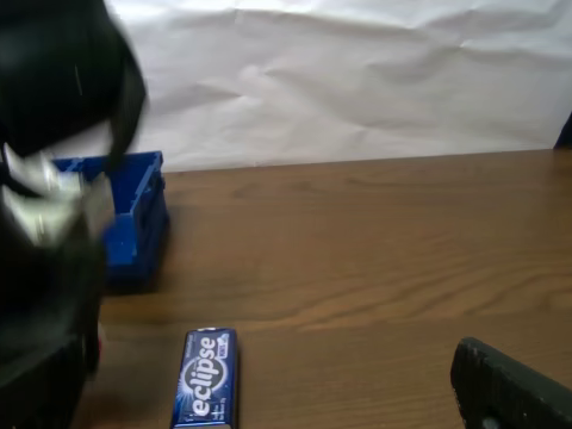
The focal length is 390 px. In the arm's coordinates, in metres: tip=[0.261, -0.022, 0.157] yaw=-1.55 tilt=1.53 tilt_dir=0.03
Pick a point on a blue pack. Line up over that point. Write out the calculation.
Blue pack: pixel (207, 379)
Spot straight below the gripper: below the picture
Error right in the picture: about -0.051 m
Error up in the picture: about 0.096 m
Picture right, in the arm's axes = (cos(yaw), sin(yaw)) = (cos(-1.55), sin(-1.55)) = (0.021, -1.000)
Picture up, in the arm's axes = (-sin(yaw), cos(yaw)) = (1.000, 0.021)
Move = error right * picture right + error up * picture up = -0.051 * (0.021, -1.000) + 0.096 * (1.000, 0.021) = (0.095, 0.053) m
Target = tip + move = (0.261, -0.022) + (0.095, 0.053) = (0.356, 0.031) m
Length of the move = sqrt(0.095^2 + 0.053^2) = 0.109 m
Lined up to begin with (within 0.02 m)? 0.109 >= 0.02, so no
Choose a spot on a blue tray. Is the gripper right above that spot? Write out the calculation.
Blue tray: pixel (134, 234)
Spot straight below the gripper: below the picture
Error right in the picture: about -0.134 m
Error up in the picture: about 0.224 m
Picture right, in the arm's axes = (cos(yaw), sin(yaw)) = (cos(-1.55), sin(-1.55)) = (0.021, -1.000)
Picture up, in the arm's axes = (-sin(yaw), cos(yaw)) = (1.000, 0.021)
Move = error right * picture right + error up * picture up = -0.134 * (0.021, -1.000) + 0.224 * (1.000, 0.021) = (0.221, 0.139) m
Target = tip + move = (0.261, -0.022) + (0.221, 0.139) = (0.482, 0.117) m
Length of the move = sqrt(0.221^2 + 0.139^2) = 0.261 m
Lined up (within 0.02 m)? 0.261 >= 0.02, so no
